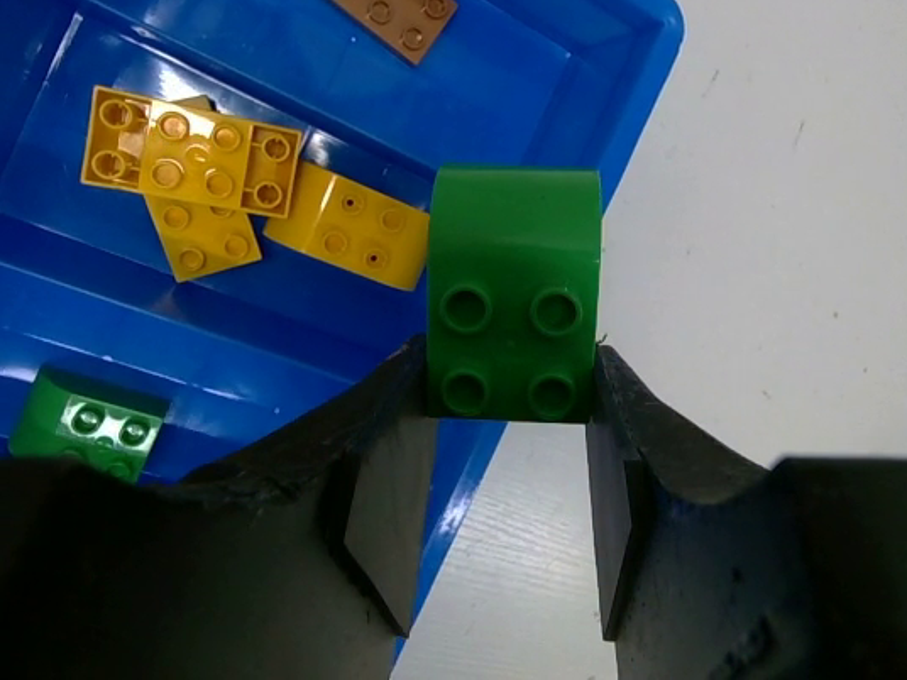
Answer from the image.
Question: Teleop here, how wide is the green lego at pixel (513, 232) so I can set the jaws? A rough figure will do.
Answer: approximately 3 cm

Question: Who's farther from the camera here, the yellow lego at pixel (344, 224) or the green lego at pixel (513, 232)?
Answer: the yellow lego

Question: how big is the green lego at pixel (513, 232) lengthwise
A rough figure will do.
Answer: approximately 5 cm

